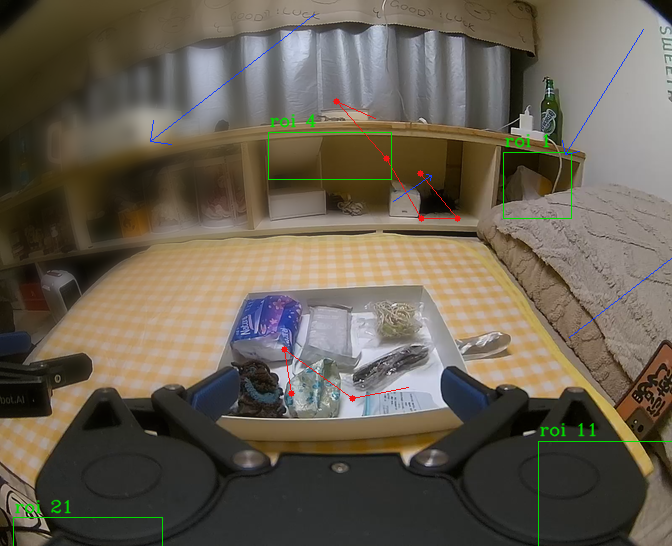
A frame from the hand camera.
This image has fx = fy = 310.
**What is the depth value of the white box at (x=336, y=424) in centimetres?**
The camera is separated from the white box at (x=336, y=424) by 31.2 centimeters.

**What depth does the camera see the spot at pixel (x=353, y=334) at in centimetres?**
The camera's distance to the spot at pixel (x=353, y=334) comes out to 50.7 centimeters.

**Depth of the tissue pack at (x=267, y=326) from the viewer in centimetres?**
Relative to the camera, the tissue pack at (x=267, y=326) sits at a depth of 47.2 centimeters.

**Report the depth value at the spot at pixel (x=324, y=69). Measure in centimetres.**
The distance from the camera to the spot at pixel (x=324, y=69) is 89.7 centimeters.

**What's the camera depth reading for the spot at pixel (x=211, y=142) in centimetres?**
The spot at pixel (x=211, y=142) is at a depth of 71.5 centimeters.

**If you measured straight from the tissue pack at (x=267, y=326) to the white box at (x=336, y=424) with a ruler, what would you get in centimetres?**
The estimated distance from the white box at (x=336, y=424) to the tissue pack at (x=267, y=326) is 21.3 centimeters.

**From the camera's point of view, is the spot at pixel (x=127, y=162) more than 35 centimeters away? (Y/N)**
Y

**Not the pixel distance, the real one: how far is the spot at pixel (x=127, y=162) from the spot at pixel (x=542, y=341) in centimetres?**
distance from the spot at pixel (x=127, y=162) to the spot at pixel (x=542, y=341) is roughly 112.6 centimeters

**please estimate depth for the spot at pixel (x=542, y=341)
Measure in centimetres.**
The spot at pixel (x=542, y=341) has a depth from the camera of 48.0 centimeters.

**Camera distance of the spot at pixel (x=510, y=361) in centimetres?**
In camera coordinates, the spot at pixel (x=510, y=361) has a depth of 44.4 centimeters.

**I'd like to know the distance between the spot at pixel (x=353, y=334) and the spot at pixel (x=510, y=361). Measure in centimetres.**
distance from the spot at pixel (x=353, y=334) to the spot at pixel (x=510, y=361) is roughly 26.5 centimeters

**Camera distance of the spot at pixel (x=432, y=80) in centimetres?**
The photo places the spot at pixel (x=432, y=80) at a depth of 90.1 centimeters.

